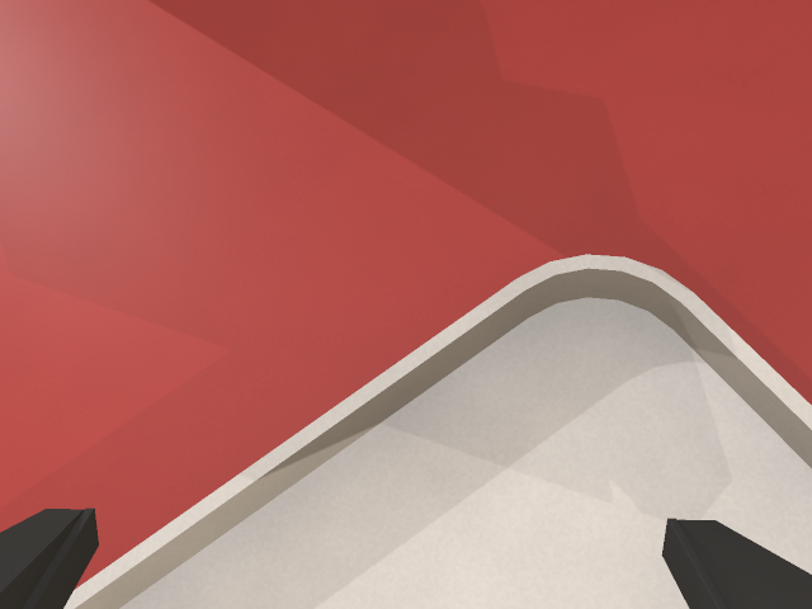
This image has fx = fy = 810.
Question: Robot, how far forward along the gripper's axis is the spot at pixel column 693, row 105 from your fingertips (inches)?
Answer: 2.7 in

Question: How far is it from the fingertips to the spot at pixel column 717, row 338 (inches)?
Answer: 2.5 in

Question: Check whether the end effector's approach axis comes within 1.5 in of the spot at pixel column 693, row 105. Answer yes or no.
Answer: No

